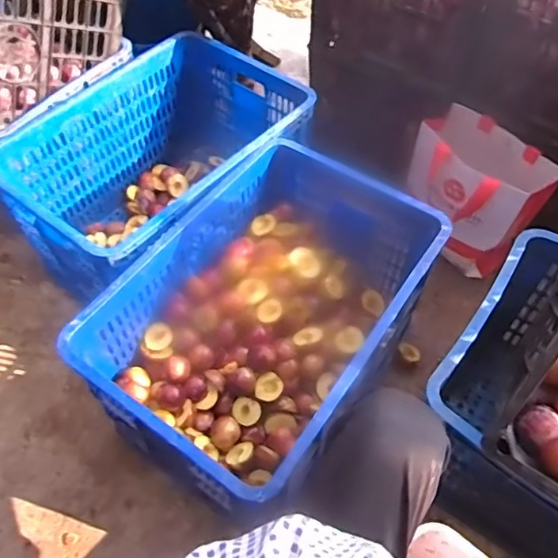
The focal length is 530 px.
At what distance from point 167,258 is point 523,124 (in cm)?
70.7

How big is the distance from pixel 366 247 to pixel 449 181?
0.195m

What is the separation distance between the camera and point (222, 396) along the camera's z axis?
0.900 m

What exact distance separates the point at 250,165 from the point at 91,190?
0.439 meters

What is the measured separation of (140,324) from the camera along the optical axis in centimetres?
87.2

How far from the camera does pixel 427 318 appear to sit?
1133 millimetres

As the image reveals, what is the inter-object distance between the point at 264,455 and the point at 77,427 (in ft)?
1.178

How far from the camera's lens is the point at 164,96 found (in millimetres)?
1221

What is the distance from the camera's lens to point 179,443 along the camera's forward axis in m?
0.650

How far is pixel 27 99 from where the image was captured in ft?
3.427

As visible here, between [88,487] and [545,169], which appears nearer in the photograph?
[88,487]

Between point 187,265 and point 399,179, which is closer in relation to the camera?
point 187,265

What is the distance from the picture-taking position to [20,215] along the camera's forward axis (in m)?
0.990

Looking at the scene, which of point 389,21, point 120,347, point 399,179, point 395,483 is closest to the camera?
point 395,483

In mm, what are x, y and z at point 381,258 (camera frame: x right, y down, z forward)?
(190, -38, 993)

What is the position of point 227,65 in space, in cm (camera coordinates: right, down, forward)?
(-11.6, -48.1, 121.8)

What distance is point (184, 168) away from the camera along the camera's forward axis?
1301 mm

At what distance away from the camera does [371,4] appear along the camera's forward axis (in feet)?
3.485

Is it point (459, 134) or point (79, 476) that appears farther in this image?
point (459, 134)

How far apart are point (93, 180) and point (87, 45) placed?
0.272m

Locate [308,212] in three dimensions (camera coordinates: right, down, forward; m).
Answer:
(0.056, -0.127, 1.029)

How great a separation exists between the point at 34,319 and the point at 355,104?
84.6 cm

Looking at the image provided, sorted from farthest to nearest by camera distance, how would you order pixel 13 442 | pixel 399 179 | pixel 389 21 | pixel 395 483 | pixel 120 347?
1. pixel 399 179
2. pixel 389 21
3. pixel 13 442
4. pixel 120 347
5. pixel 395 483
